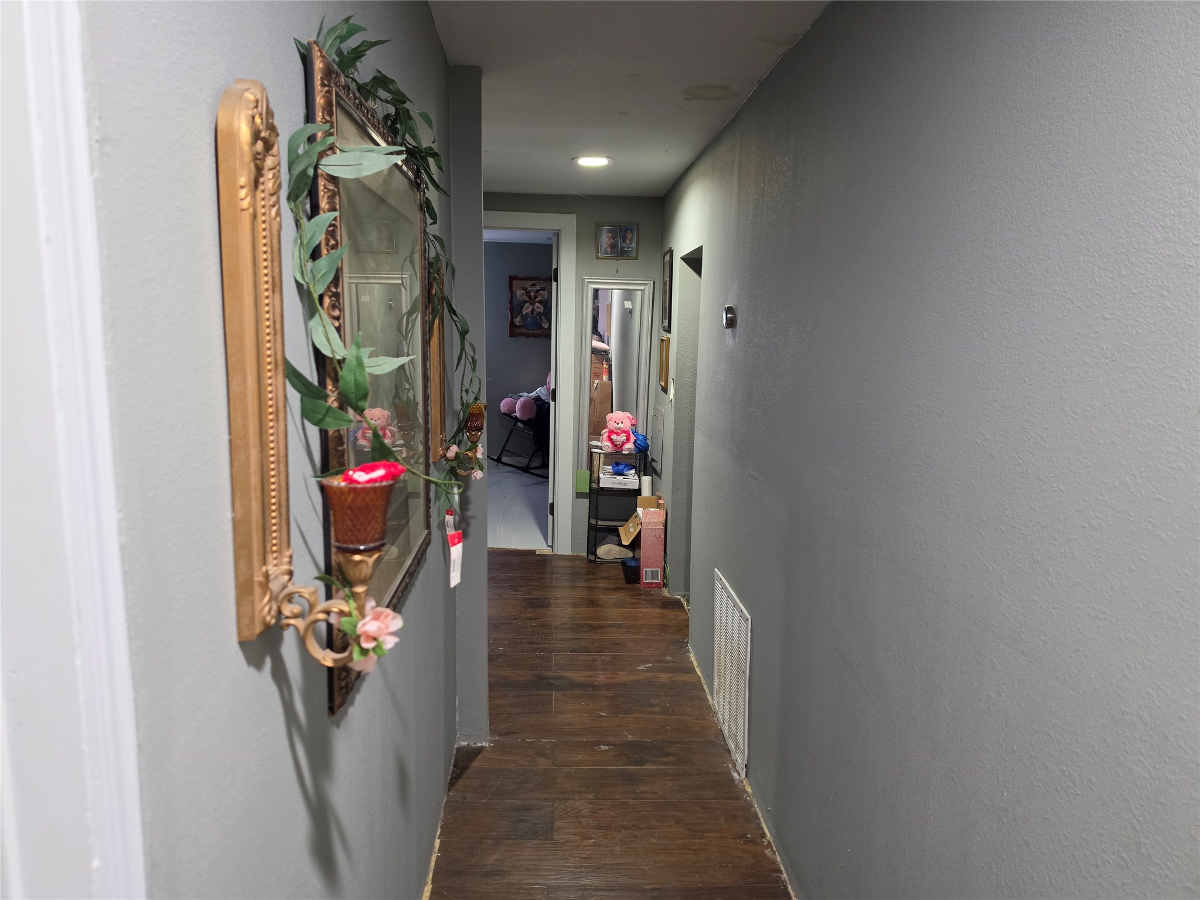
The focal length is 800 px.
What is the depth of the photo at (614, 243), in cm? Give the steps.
Edges: (596, 241), (638, 241)
Real size ~ 26.0 cm
Apparent size = 638 - 596 = 42 px
Distance from the camera = focal length * real size / apparent size = 800 * 26.0 / 42 = 495.2 cm
